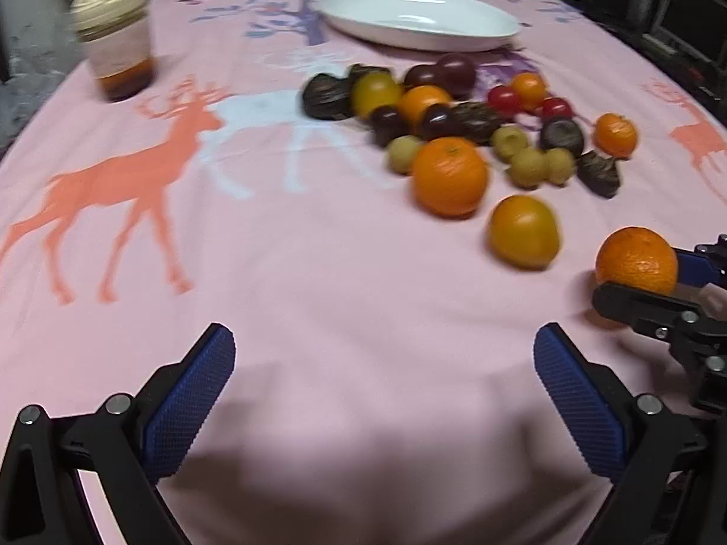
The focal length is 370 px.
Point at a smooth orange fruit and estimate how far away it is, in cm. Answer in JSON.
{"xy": [449, 171], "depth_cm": 18.9}
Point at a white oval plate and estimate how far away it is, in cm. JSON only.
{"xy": [412, 18], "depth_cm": 44.6}
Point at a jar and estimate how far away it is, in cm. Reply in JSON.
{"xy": [109, 13], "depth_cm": 21.8}
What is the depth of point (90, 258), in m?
0.167
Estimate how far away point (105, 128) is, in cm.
25.2
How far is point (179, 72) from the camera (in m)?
0.317
